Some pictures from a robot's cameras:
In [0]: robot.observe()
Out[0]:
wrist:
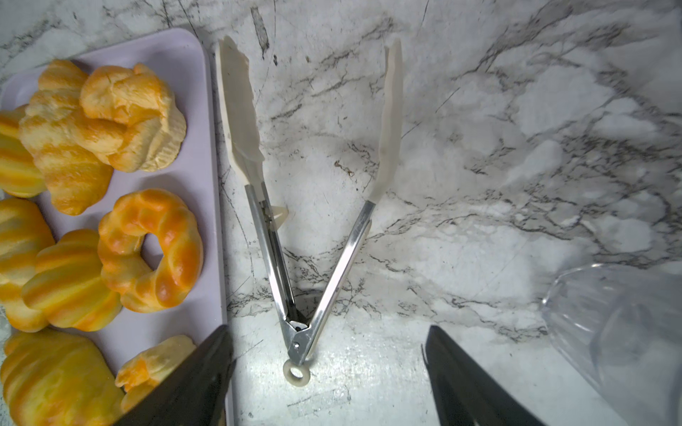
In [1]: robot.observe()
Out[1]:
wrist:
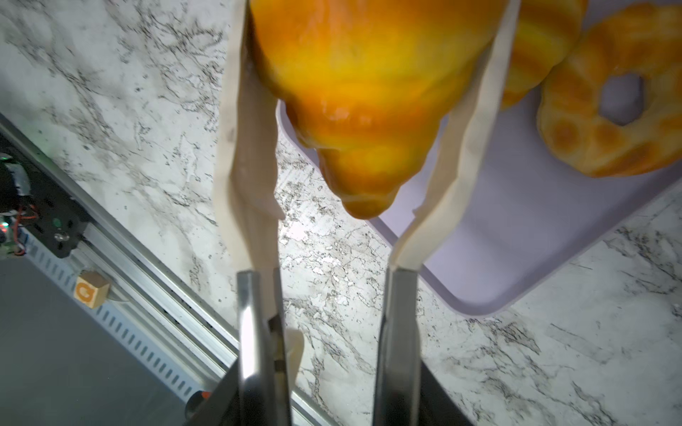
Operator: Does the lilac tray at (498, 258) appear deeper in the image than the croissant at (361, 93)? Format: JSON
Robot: {"result": true}
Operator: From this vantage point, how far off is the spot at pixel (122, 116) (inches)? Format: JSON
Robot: {"result_in": 10.2}
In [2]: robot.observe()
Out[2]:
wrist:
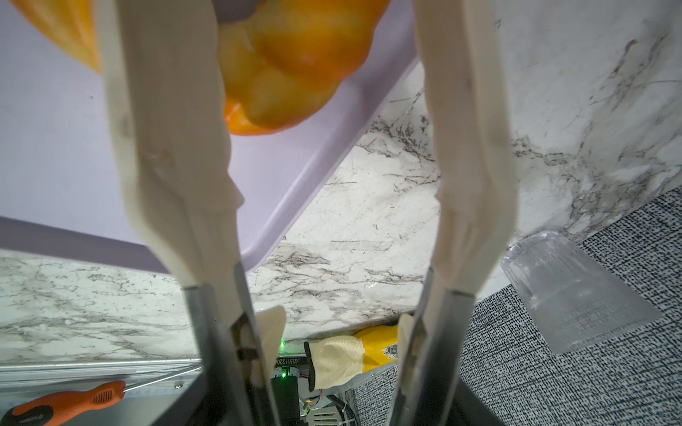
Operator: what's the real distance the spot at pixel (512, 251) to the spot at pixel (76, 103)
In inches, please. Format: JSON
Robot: {"result_in": 13.9}
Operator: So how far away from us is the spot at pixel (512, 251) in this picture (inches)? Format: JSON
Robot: {"result_in": 10.3}
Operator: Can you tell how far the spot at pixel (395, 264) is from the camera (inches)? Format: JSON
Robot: {"result_in": 9.3}
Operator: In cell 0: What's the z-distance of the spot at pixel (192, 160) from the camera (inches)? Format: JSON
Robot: {"result_in": 8.9}
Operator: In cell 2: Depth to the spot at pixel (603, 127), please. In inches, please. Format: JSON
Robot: {"result_in": 6.5}
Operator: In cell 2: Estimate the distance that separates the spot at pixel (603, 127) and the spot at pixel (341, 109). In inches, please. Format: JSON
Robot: {"result_in": 7.6}
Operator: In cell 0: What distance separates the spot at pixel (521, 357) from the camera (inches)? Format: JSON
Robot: {"result_in": 6.8}
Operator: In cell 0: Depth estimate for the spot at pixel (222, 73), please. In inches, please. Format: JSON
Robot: {"result_in": 6.1}
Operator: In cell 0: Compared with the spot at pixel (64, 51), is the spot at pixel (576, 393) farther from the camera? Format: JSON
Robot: {"result": false}
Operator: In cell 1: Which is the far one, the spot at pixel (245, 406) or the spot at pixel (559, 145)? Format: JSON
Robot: {"result": "spot at pixel (559, 145)"}
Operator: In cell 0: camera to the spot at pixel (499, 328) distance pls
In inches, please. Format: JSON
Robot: {"result_in": 6.9}
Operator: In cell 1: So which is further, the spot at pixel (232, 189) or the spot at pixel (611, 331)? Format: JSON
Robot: {"result": "spot at pixel (611, 331)"}
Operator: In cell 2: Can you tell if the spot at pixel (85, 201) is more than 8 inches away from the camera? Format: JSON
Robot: {"result": false}
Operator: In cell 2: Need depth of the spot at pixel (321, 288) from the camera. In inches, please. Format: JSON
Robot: {"result_in": 9.4}
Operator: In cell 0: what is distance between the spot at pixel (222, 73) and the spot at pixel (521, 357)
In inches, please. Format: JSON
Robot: {"result_in": 10.9}
